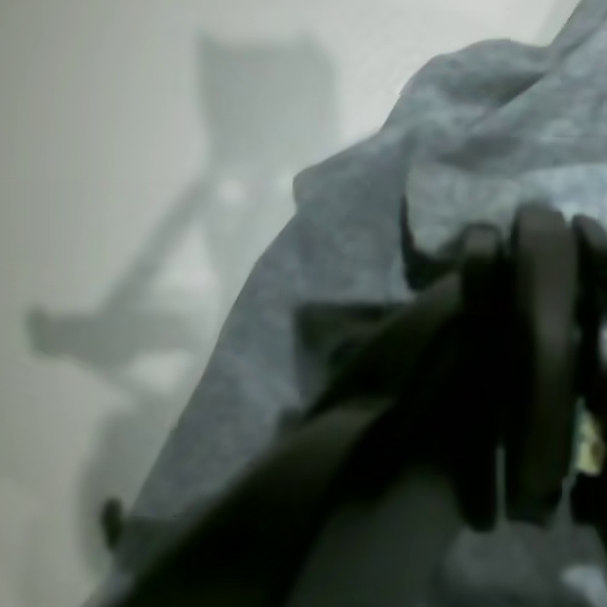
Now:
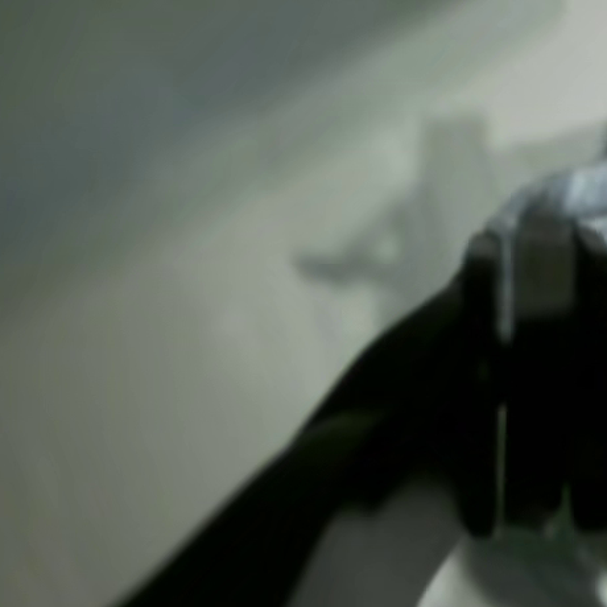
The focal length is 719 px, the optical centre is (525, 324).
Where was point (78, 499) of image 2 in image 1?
out of view
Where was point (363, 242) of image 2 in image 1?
out of view
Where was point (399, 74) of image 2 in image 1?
out of view
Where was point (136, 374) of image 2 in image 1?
out of view
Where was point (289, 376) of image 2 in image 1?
out of view
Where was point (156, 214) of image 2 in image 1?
out of view
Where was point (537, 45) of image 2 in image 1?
out of view
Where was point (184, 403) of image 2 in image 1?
out of view
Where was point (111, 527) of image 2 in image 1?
out of view
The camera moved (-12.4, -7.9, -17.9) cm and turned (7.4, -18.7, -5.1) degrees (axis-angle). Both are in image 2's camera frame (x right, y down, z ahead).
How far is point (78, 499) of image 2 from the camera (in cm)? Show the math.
In image 1: out of view, so can't triangulate
Depth ≈ 50.3 cm
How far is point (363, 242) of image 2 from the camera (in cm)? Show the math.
In image 1: out of view, so can't triangulate
Depth ≈ 48.3 cm
